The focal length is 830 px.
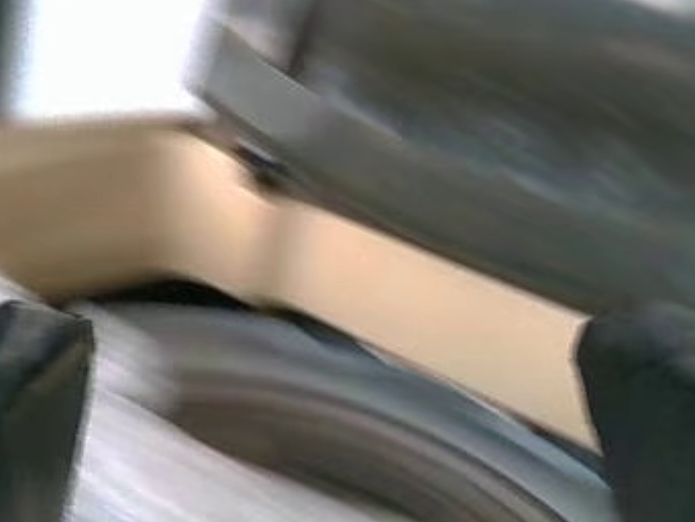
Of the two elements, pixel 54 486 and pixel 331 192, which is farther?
pixel 331 192

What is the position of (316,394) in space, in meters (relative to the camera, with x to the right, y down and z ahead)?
(-0.021, 0.088, 0.541)

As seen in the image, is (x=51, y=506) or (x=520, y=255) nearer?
(x=51, y=506)

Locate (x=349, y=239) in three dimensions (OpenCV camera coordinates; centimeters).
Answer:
(0.0, -1.3, 51.8)

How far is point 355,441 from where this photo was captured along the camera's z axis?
1.781 ft

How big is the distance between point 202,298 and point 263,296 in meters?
0.048

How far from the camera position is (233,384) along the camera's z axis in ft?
1.794

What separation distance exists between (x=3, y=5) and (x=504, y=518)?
2.194 feet

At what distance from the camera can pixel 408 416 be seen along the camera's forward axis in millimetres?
531

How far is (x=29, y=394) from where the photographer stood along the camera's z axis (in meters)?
0.074

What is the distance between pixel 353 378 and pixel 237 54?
220 millimetres

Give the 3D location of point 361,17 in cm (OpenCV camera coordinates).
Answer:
(0.7, -14.4, 49.6)

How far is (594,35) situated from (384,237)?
160mm

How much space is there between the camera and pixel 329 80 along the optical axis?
1.653 ft

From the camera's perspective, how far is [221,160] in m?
0.531

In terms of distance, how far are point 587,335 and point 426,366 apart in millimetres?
424

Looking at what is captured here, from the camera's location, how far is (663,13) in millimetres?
437

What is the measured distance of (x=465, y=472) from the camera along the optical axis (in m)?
0.520

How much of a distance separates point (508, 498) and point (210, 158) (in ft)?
0.928

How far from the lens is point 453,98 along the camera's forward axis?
0.477m
